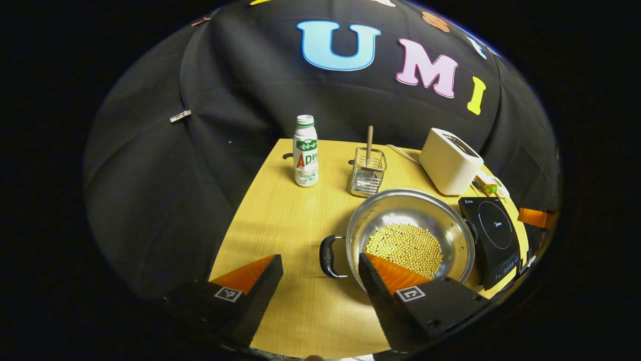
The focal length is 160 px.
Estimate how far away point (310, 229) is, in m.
0.329
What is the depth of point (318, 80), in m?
0.534
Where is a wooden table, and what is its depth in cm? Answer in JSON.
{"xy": [295, 225], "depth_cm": 33.3}
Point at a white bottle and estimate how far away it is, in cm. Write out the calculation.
Position in the image: (305, 151)
Edge pixels: (293, 150), (317, 150)
Apparent size = 317 - 293 = 24 px
Actual size ≈ 5.6 cm
Depth = focal length × actual size / apparent size = 160 × 5.6 / 24 = 37.3 cm
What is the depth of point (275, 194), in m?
0.401
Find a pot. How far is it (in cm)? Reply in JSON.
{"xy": [410, 236], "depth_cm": 30.7}
